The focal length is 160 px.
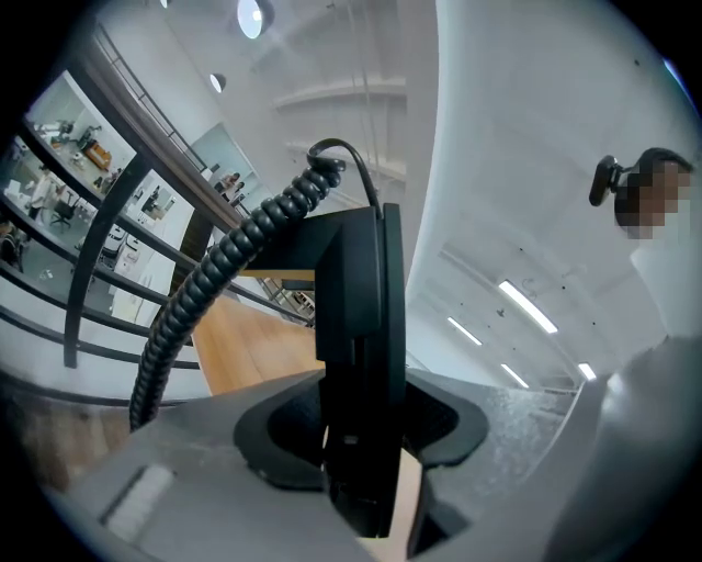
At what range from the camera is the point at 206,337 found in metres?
0.283

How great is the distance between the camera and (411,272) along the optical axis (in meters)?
2.598

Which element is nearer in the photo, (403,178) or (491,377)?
(403,178)

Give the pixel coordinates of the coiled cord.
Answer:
(202, 307)

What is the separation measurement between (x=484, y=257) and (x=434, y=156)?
273.6 cm

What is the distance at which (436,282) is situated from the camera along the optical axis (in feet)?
15.035

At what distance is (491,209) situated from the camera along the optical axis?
6.607 ft

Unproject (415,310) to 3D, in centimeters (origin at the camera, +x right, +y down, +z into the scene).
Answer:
(204.3, 85.6, 534.0)

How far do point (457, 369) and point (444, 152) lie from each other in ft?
18.108

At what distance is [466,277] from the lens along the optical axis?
3421mm

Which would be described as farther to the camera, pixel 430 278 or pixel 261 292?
pixel 430 278

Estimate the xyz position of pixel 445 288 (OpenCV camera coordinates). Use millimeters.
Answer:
(2611, 101, 4377)

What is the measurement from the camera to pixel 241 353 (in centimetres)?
34.9

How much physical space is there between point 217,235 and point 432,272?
6.444 metres

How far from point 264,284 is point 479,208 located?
426.3 centimetres

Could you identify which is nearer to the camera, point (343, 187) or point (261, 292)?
point (261, 292)

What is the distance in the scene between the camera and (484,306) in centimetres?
357.8

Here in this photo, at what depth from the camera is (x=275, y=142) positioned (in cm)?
409.8
